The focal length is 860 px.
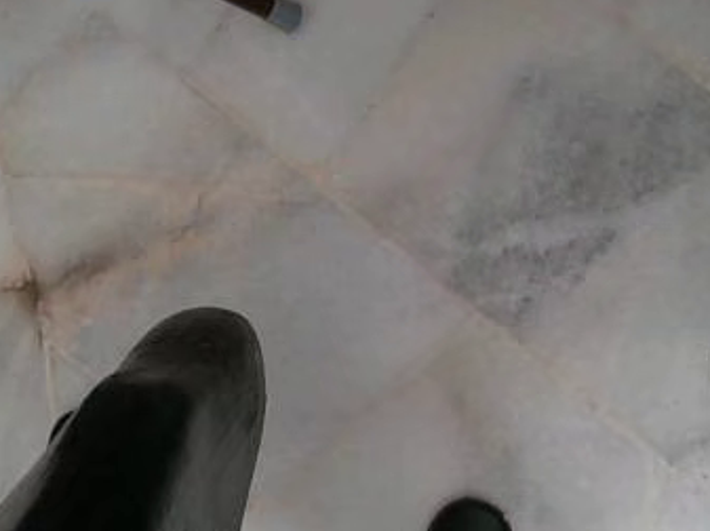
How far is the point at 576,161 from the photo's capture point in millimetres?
673

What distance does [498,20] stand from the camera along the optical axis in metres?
0.700

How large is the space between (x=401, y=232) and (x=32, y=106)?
0.343 meters

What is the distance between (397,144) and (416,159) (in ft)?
0.066

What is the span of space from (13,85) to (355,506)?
0.467m

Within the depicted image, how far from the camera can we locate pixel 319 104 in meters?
0.712

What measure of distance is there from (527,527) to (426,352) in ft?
0.504

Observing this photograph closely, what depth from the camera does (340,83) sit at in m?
0.711

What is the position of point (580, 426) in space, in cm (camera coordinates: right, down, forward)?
(17.2, 12.4, 64.3)

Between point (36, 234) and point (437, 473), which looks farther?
point (36, 234)

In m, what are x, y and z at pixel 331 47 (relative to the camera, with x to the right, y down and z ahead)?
(-0.019, -0.181, 0.717)

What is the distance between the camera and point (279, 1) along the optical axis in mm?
706

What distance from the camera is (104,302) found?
71.7cm

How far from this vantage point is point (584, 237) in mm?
664

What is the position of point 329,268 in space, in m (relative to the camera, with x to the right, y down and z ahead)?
(-0.020, 0.003, 0.691)

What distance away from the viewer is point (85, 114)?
2.436 feet

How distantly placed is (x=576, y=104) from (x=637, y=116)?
4.9cm

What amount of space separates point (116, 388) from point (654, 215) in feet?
2.098

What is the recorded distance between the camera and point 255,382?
0.100m
